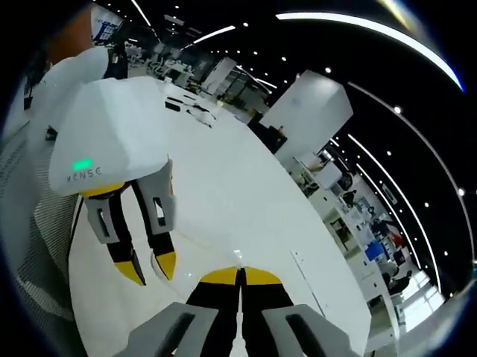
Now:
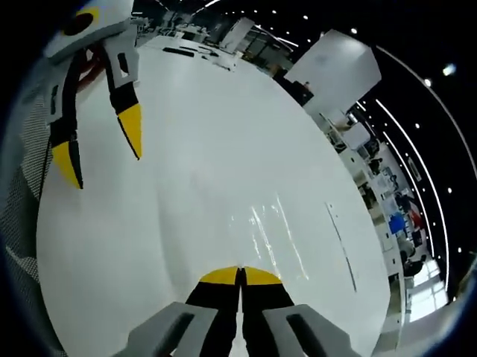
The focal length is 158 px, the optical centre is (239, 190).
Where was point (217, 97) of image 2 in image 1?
[200, 165]
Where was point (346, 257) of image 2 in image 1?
[312, 292]
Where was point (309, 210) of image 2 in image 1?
[276, 260]
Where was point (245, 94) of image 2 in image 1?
[224, 155]
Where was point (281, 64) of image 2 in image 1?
[257, 108]
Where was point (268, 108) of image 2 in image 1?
[243, 167]
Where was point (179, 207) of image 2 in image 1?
[182, 267]
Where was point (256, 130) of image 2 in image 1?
[232, 196]
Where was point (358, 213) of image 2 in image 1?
[326, 252]
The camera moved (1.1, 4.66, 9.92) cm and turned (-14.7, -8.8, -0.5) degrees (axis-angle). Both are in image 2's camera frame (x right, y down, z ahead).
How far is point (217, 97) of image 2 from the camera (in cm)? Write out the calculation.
Match in image 1: (200, 165)
Lens distortion: too large to triangulate
Estimated depth: about 38.4 cm
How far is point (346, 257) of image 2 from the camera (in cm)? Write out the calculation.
Match in image 1: (312, 292)
Lens distortion: too large to triangulate
Estimated depth: about 32.8 cm
